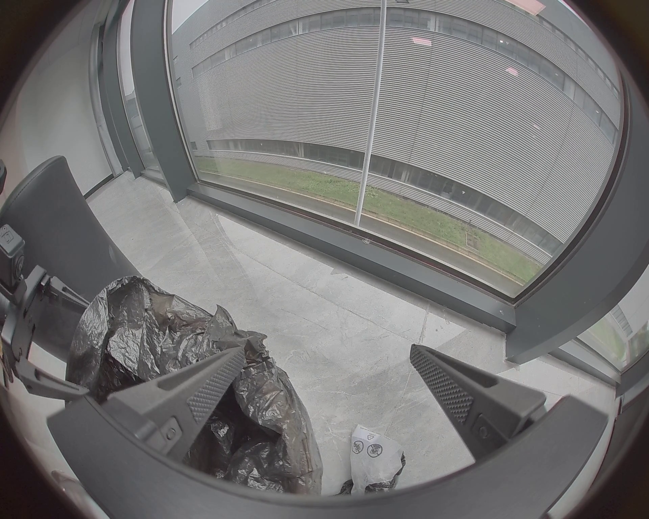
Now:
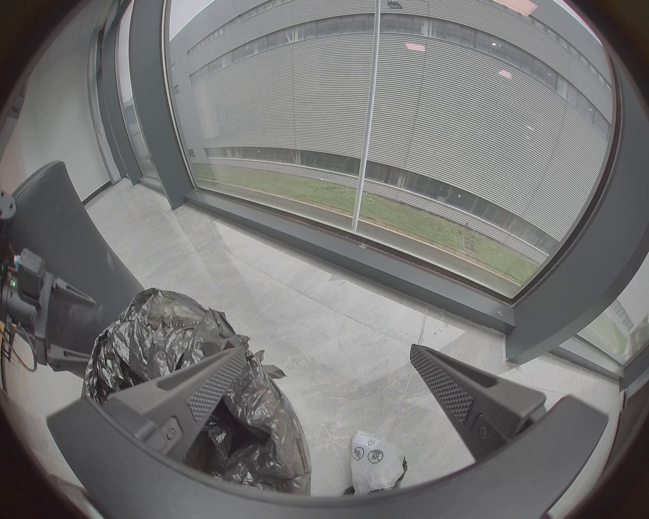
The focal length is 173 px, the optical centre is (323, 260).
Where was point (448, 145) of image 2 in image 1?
[454, 141]
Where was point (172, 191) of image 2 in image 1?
[175, 184]
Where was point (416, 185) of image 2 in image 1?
[420, 180]
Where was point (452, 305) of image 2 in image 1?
[454, 302]
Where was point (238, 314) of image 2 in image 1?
[240, 307]
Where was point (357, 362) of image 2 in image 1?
[358, 356]
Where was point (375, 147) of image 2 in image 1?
[380, 141]
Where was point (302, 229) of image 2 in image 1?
[305, 223]
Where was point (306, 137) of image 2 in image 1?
[309, 130]
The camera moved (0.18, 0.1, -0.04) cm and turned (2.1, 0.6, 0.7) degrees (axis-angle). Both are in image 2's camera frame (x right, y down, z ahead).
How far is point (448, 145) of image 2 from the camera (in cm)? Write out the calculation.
In image 1: (454, 141)
Lens distortion: too large to triangulate
Estimated depth ~ 24.1 cm
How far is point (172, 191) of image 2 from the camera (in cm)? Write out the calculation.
In image 1: (175, 184)
Lens distortion: too large to triangulate
Estimated depth ~ 61.5 cm
